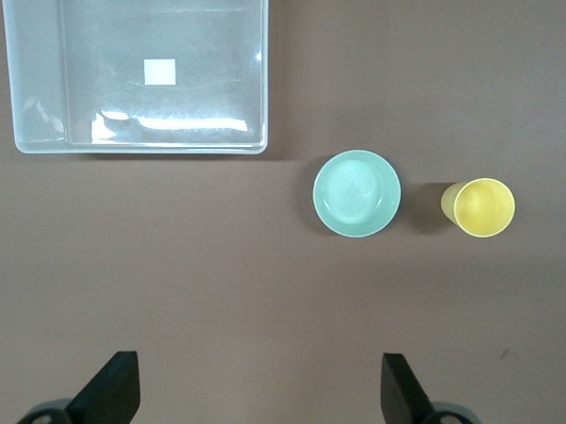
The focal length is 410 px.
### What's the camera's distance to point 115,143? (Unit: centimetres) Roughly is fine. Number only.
61

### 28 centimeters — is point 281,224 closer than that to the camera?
no

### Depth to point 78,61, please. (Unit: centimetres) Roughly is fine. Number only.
60

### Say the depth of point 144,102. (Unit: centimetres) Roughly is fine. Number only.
60

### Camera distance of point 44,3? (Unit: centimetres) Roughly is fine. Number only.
57

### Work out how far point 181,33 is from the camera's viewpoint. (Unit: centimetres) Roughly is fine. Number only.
59

